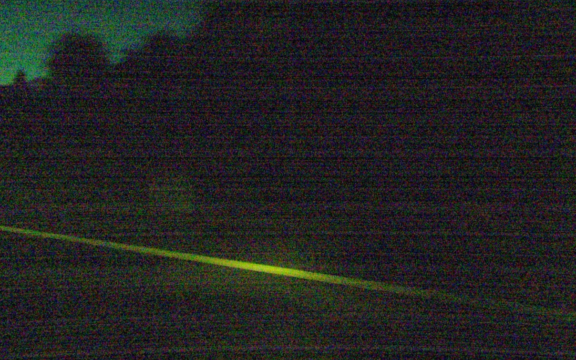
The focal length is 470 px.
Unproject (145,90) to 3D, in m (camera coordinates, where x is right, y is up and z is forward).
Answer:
(-8.04, 4.87, 27.02)

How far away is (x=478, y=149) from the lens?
13.5 m

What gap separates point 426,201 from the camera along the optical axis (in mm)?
11795

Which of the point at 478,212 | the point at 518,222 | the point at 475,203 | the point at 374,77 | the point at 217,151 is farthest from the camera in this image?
the point at 217,151

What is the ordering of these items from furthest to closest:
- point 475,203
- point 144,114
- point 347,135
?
point 144,114
point 347,135
point 475,203

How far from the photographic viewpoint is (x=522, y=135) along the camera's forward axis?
13.8 metres

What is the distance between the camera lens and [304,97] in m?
19.5

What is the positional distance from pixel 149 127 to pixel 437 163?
16991mm

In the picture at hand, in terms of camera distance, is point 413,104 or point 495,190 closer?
point 495,190

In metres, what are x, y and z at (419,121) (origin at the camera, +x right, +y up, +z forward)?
(4.98, 2.12, 17.30)

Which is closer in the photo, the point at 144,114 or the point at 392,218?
the point at 392,218

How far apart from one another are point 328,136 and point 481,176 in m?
7.26

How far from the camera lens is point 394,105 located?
19.1 meters

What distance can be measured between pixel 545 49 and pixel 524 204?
8.65 m

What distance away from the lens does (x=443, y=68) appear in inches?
673

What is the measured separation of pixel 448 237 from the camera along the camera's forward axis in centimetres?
844

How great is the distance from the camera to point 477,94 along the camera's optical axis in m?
17.2

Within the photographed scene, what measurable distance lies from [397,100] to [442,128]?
2768 mm

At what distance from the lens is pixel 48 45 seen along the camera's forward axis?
106ft

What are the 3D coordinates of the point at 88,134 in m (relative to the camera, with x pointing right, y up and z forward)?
(-10.62, 2.38, 25.93)

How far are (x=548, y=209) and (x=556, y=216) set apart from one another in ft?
1.24

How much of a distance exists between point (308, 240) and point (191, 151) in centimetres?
1342

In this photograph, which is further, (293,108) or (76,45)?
(76,45)
